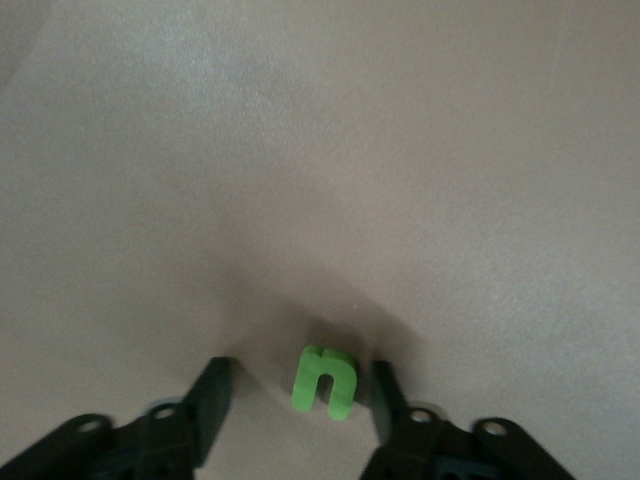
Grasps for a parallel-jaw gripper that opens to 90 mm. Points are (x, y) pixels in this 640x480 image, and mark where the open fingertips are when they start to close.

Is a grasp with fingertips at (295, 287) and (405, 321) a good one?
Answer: No

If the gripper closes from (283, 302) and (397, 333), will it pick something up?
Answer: No

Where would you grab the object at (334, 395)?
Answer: [[270, 362], [382, 389]]

